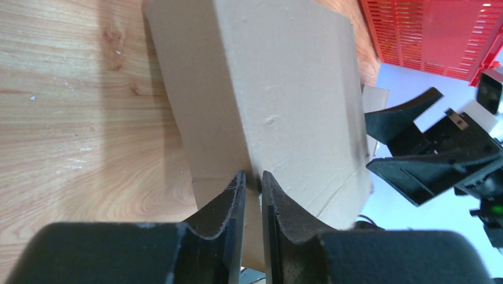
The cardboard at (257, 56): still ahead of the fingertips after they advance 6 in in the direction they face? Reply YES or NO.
NO
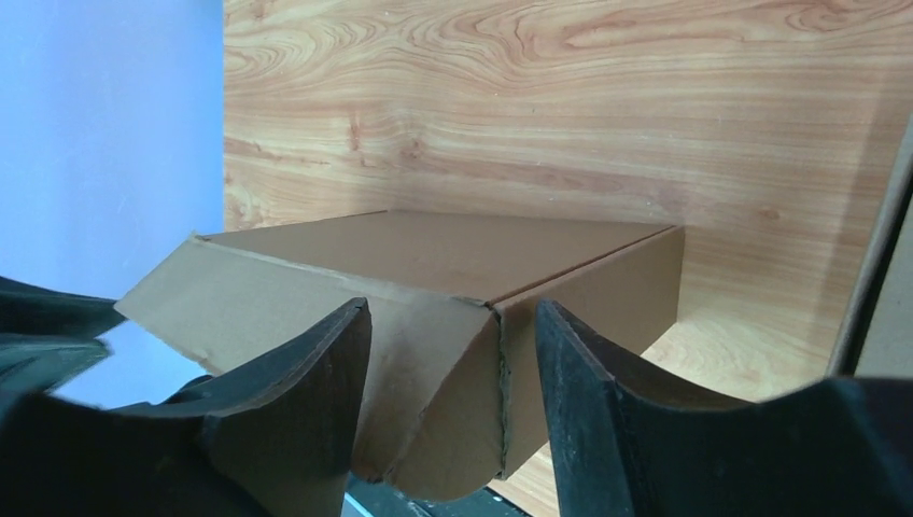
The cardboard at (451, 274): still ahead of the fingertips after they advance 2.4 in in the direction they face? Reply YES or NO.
NO
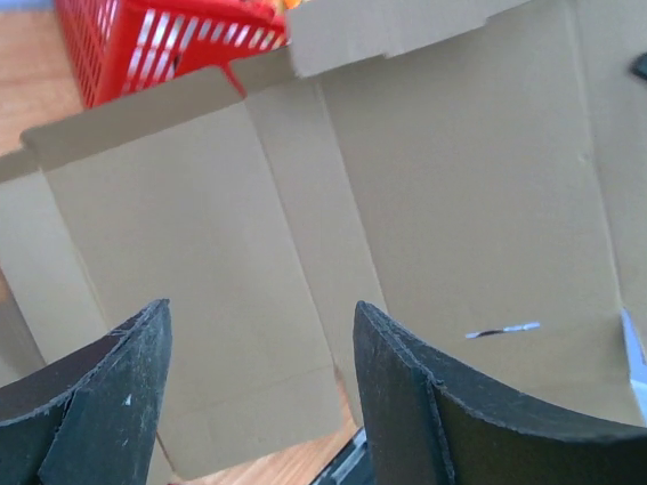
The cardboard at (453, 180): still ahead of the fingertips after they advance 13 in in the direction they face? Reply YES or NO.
NO
